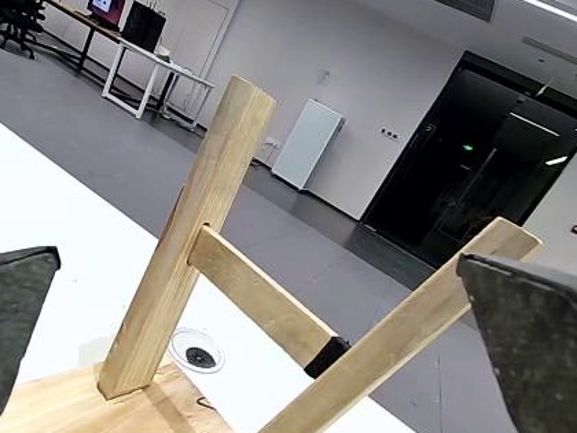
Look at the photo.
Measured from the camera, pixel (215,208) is 27 cm away.
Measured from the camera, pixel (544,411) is 7 cm away.
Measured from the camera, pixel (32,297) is 8 cm away.
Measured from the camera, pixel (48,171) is 56 cm away.
